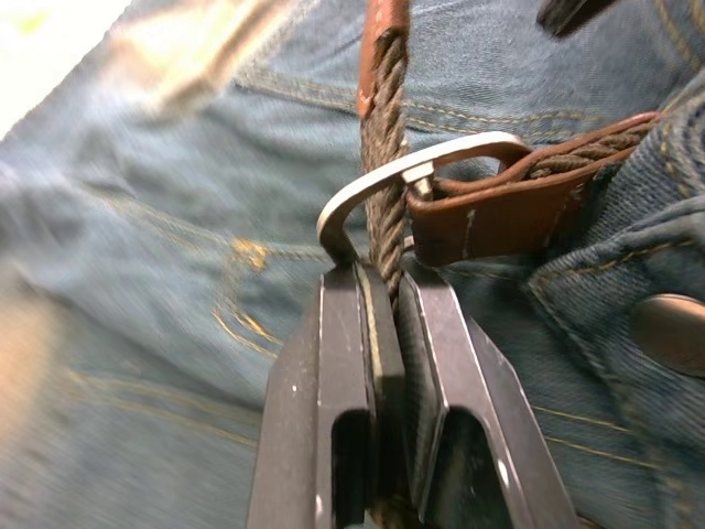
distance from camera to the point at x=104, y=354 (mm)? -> 200
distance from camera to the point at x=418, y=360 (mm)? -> 65
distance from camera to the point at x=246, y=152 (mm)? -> 217
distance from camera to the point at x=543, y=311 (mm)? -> 105
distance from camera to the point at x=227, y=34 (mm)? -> 293
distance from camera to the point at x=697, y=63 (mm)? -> 126
